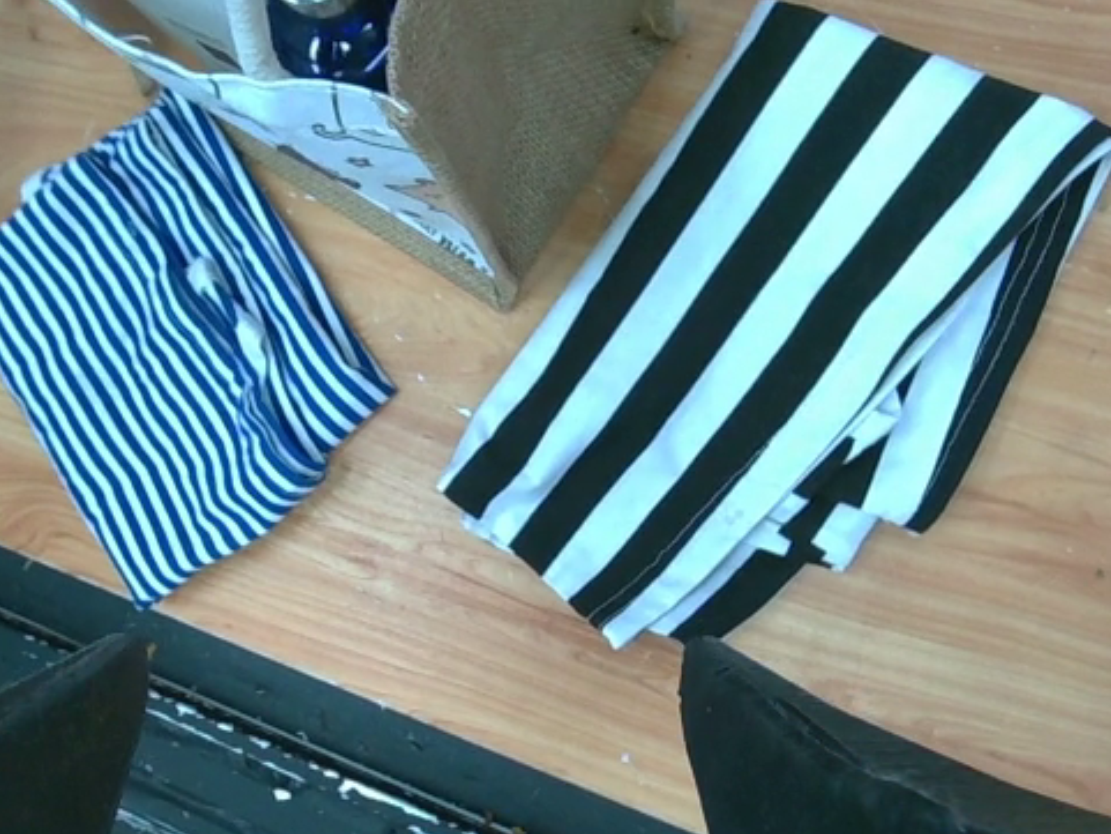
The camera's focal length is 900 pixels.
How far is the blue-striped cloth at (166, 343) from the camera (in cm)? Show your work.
Actual span ~ 15.7 cm
Edges: (35, 430), (301, 254)
Apparent span = sqrt((301 - 35)**2 + (430 - 254)**2) = 319 px
Distance = focal length * actual span / apparent span = 900 * 15.7 / 319 = 44.3 cm
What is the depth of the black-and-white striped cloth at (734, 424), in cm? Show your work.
Actual span ~ 23.8 cm
Edges: (596, 623), (980, 73)
Apparent span = sqrt((980 - 596)**2 + (623 - 73)**2) = 671 px
Distance = focal length * actual span / apparent span = 900 * 23.8 / 671 = 31.9 cm
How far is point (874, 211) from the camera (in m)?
0.323
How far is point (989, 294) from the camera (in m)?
0.325
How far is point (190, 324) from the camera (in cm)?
40.9
